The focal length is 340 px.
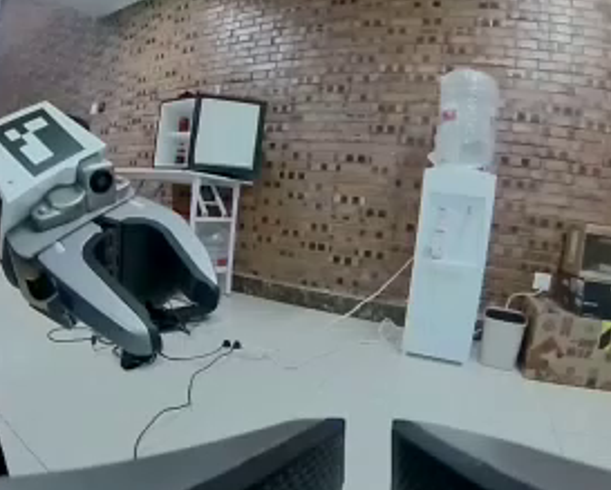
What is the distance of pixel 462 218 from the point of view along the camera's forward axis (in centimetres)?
126.0

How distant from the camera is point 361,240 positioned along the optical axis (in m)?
1.91

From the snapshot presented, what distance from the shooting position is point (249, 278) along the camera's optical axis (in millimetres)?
2261

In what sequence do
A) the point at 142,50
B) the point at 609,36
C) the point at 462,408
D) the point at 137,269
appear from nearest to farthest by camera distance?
1. the point at 137,269
2. the point at 462,408
3. the point at 609,36
4. the point at 142,50

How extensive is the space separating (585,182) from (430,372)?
1231 mm

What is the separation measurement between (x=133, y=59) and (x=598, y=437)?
4.01 m

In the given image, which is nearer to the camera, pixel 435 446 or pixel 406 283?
pixel 435 446

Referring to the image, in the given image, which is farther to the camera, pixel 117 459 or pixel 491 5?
pixel 491 5

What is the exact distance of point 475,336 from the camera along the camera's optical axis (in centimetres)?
157.1

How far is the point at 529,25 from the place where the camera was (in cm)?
139.0

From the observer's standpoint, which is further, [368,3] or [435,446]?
[368,3]

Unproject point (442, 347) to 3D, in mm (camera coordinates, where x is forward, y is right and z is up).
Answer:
(1333, 579, -448)

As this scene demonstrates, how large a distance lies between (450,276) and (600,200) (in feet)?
3.08

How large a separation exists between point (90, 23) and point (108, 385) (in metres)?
4.07

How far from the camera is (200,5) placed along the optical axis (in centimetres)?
241.9

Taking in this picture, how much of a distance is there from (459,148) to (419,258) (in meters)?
0.50

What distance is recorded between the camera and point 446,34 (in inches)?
63.32

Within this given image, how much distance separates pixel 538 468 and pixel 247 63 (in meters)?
2.57

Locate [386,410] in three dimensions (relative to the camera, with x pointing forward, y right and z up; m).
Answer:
(0.978, 0.242, -0.527)

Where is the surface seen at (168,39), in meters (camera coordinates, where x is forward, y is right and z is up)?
(2.592, -1.194, 1.714)

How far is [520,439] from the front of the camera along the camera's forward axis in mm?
775

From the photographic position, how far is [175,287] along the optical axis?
257 mm

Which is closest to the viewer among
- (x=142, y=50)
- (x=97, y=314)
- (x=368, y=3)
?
(x=97, y=314)
